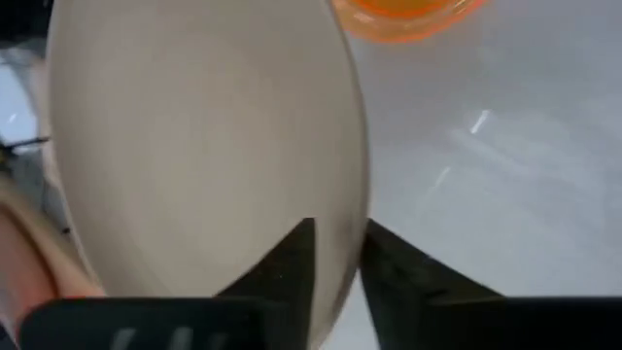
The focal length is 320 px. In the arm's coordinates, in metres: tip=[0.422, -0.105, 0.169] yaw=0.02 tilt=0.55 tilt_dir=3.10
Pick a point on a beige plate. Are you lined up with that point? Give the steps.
Beige plate: at (208, 121)
Spot straight below the gripper: (439, 145)
Gap right in the image ≈ -0.074 m
Gap up in the image ≈ 0.032 m
Image right, in the arm's axes = (cos(yaw), sin(yaw)) = (cos(0.02), sin(0.02)) = (1.000, 0.020)
Image up, in the arm's axes = (-sin(yaw), cos(yaw)) = (-0.020, 1.000)
Move = gap right * image right + gap up * image up = -0.074 * (1.000, 0.020) + 0.032 * (-0.020, 1.000) = (-0.075, 0.031) m
New position = tip + move = (0.422, -0.105) + (-0.075, 0.031) = (0.347, -0.074) m
Length of the move = sqrt((-0.075)^2 + 0.031^2) = 0.081 m
Lined up (within 0.02 m)? 0.081 >= 0.02, so no
